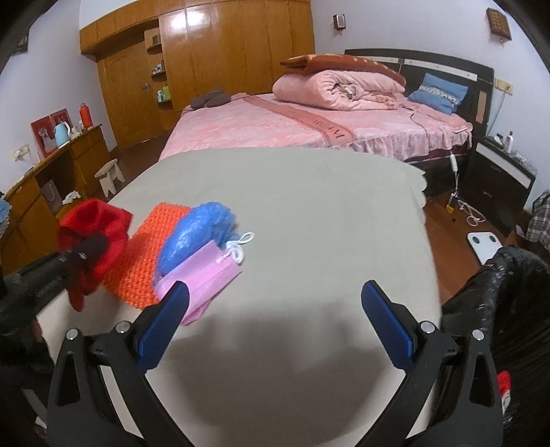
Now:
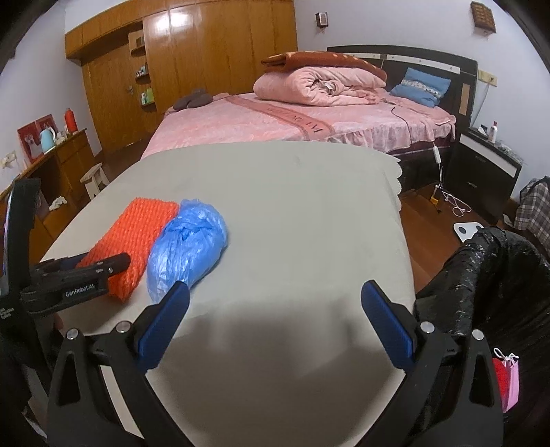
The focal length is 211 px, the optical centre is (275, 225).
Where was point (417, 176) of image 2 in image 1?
[433, 183]
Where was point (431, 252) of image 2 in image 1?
[445, 262]
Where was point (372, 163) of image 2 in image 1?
[399, 175]
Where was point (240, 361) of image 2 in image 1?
[280, 376]
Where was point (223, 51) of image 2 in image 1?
[241, 51]
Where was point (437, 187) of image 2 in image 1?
[452, 196]
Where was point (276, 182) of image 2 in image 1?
[308, 192]
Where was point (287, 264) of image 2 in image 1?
[324, 280]
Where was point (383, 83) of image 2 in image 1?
[402, 89]
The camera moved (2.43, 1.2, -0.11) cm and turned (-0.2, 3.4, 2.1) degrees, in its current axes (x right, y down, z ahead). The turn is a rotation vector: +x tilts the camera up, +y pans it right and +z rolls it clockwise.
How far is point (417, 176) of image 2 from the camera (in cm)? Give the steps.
In image 1: (433, 183)
Lens distortion: too large to triangulate
Depth by eye ~ 105.0 cm
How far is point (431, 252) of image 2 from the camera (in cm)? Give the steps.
In image 1: (445, 262)
Lens distortion: too large to triangulate
Depth by eye ~ 76.3 cm
